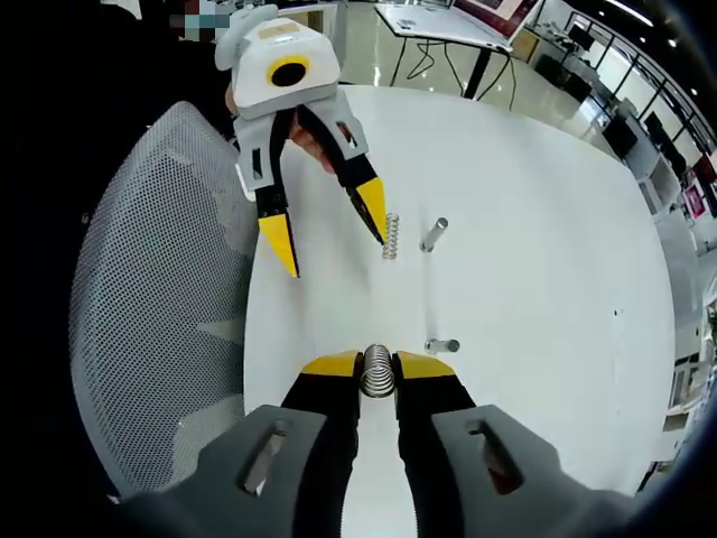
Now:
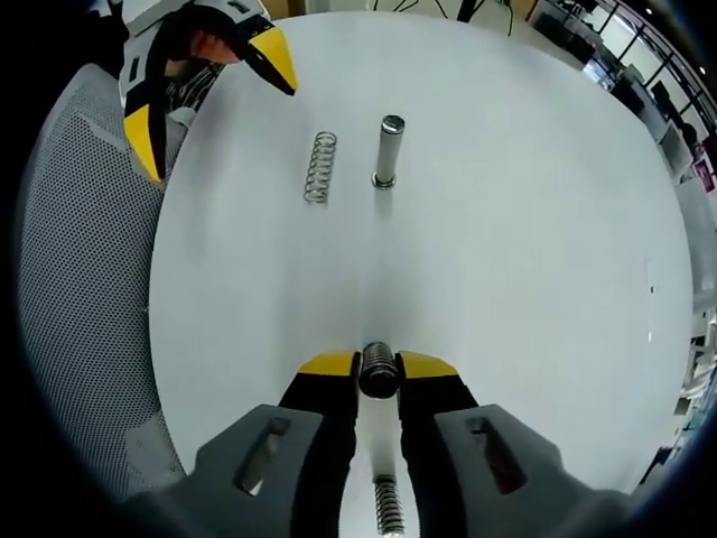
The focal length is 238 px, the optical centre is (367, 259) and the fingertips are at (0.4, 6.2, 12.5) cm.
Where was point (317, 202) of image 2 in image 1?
[390, 259]
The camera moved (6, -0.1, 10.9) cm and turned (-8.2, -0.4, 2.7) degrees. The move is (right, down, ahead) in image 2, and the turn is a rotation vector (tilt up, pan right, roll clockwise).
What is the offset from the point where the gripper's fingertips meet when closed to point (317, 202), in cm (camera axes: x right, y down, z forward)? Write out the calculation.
Same point in image 1: (390, 259)
Lens distortion: small
With the camera's turn undone = (390, 259) rotated by (8.2, 0.4, -2.7) degrees = (391, 224)
Parallax in x = 391 - 317 = 74 px
Pixels from centre = 391 - 367 = 24 px
Depth = (focal length * move right - pixels from centre * move ahead) / parallax = (238 * 6 - 24 * 10.9) / 74 = (1428 - 261.6) / 74 = 1166.4 / 74 = 15.8 cm
Right of the camera ~ -3.5 cm
Down from the camera ~ -3.9 cm
Offset = (right, down, depth) - fingertips = (-3.5, -3.9, 15.8) - (0.4, 6.2, 12.5) = (-3.9, -10.1, 3.3) cm
Between the fingers? no
